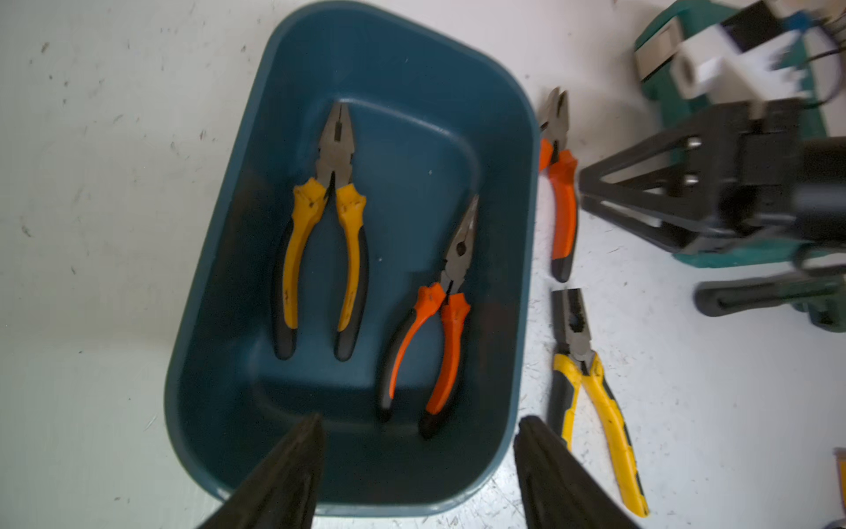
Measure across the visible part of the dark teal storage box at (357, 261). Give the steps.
Physical size ≈ 16.4 cm
Opposite edges: (206, 237), (528, 288)
Apparent size = √((528 - 206)² + (288 - 237)²) = 326 px
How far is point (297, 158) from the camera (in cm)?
20.7
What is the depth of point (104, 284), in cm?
17.1
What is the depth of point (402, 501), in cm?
13.9
